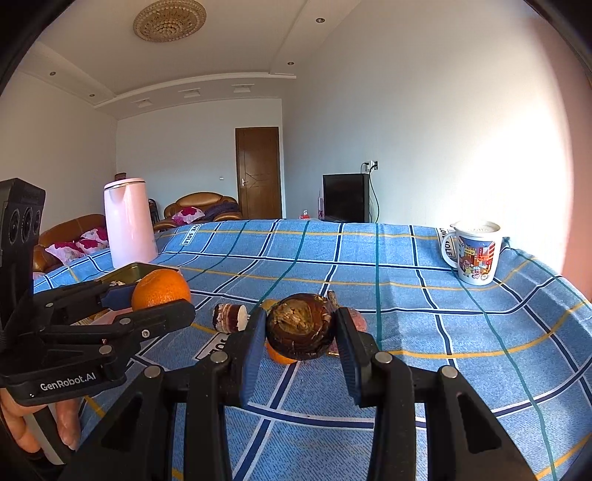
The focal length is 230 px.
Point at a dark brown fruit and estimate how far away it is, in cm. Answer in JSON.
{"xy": [299, 328], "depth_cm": 10.6}
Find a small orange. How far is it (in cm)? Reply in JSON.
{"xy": [163, 286], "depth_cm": 12.6}
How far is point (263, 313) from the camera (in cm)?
11.2
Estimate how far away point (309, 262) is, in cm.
43.3
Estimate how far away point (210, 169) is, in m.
3.907
